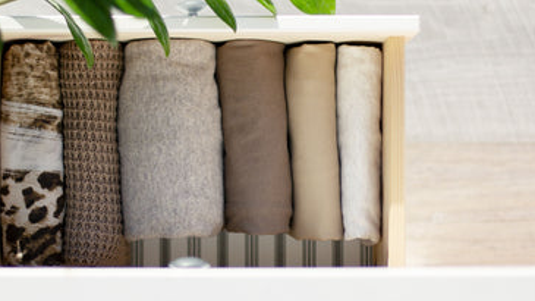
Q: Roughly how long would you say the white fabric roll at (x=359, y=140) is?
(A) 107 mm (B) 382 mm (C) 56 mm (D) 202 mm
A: D
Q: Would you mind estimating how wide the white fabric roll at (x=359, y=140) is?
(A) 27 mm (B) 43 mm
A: B
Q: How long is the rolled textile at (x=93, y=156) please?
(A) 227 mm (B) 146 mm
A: A
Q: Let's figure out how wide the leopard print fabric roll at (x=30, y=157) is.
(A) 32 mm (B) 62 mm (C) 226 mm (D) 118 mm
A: B
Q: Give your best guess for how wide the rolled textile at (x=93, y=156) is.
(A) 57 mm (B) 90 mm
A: A
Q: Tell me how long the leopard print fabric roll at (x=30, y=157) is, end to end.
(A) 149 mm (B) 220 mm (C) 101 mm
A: B
